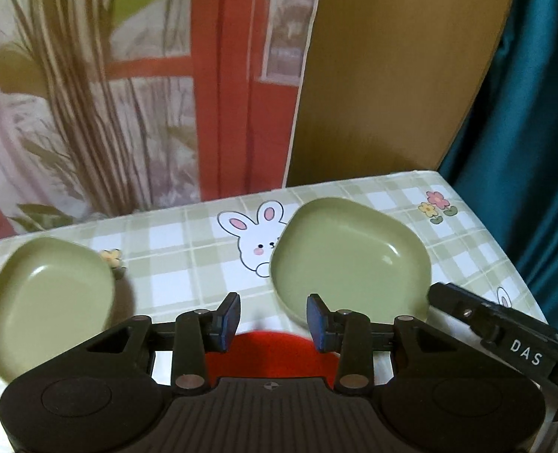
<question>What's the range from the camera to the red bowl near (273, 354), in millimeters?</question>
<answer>157</answer>
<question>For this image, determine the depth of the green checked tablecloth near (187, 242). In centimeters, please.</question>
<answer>26.7</answer>
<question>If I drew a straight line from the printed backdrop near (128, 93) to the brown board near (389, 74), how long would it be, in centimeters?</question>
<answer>30.4</answer>
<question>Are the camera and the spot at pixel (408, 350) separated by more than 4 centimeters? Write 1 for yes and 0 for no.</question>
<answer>1</answer>
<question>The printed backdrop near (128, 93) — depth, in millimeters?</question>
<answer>204</answer>
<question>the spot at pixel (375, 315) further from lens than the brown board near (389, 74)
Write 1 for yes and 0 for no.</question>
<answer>0</answer>
